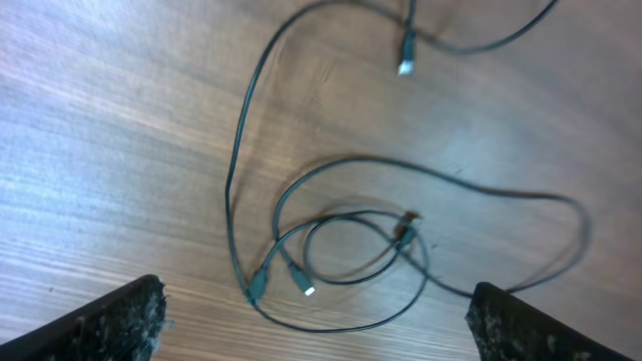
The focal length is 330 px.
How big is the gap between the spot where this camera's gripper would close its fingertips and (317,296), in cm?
25.0

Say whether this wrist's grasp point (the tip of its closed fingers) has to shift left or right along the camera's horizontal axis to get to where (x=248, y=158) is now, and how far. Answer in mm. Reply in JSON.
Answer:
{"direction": "left", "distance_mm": 56}

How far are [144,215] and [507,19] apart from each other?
1.041ft

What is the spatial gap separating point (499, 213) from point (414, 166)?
0.112m

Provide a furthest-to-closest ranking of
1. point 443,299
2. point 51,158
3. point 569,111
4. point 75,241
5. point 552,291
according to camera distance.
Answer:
1. point 552,291
2. point 443,299
3. point 569,111
4. point 75,241
5. point 51,158

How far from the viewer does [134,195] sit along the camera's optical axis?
0.251 meters

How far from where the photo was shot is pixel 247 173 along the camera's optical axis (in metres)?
0.259

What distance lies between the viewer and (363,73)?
240 millimetres

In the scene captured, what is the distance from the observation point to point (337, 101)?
246mm

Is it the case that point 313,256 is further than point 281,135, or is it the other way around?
point 313,256

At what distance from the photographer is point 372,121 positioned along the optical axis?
0.257m

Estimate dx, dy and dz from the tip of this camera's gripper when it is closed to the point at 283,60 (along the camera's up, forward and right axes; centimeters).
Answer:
(11.8, 13.1, -2.6)

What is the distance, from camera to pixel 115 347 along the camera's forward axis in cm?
7.7

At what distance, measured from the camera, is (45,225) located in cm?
25.0

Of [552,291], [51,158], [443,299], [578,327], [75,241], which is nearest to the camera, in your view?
[51,158]

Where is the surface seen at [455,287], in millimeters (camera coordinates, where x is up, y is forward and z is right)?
(-117, 359, 149)

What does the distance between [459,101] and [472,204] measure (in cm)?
10.4

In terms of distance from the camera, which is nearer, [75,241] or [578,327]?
[75,241]

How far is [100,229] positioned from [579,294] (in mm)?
530

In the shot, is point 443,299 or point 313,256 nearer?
point 313,256

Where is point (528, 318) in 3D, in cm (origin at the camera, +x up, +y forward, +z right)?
(-3.0, 7.1, 4.6)

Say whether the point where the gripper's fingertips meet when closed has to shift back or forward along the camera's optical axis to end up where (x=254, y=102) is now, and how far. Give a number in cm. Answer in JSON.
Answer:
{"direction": "forward", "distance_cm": 14.1}

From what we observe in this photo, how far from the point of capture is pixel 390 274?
0.334 meters

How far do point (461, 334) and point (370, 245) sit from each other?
7.88 inches

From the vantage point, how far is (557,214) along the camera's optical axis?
1.100ft

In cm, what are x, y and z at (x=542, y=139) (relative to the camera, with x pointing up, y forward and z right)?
(3.8, 29.1, 19.9)

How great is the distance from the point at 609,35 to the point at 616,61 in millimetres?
25
